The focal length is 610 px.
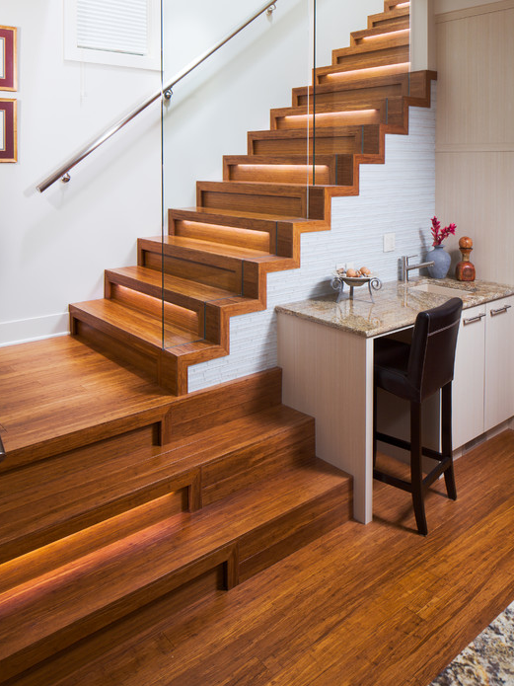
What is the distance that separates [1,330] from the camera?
3.56 metres

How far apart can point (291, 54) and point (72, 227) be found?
1.63 meters

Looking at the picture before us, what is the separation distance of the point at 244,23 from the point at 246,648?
124 inches

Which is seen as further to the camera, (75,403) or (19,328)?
(19,328)

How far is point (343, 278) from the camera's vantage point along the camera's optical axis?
314 cm

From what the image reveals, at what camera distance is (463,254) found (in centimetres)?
368

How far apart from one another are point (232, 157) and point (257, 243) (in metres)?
0.57

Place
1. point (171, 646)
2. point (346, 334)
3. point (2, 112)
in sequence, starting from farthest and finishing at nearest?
1. point (2, 112)
2. point (346, 334)
3. point (171, 646)

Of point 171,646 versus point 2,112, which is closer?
point 171,646

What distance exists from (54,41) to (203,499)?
8.82 feet

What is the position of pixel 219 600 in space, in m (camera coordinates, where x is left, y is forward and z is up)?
(0.14, 2.30, -0.97)

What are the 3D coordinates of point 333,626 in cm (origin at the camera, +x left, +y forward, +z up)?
(-27, 216, -100)

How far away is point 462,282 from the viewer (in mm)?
3612

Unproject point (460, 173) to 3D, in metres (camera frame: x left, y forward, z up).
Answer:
(-1.22, 3.70, 1.02)

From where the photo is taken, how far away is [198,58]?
123 inches

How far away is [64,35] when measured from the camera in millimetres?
3499

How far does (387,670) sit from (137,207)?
3.05 meters

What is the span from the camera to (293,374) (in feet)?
10.0

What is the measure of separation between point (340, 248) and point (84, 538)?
6.40ft

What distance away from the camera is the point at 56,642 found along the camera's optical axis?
1.89 meters

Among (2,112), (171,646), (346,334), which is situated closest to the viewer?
(171,646)

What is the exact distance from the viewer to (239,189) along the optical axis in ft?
11.7

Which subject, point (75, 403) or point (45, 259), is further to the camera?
point (45, 259)
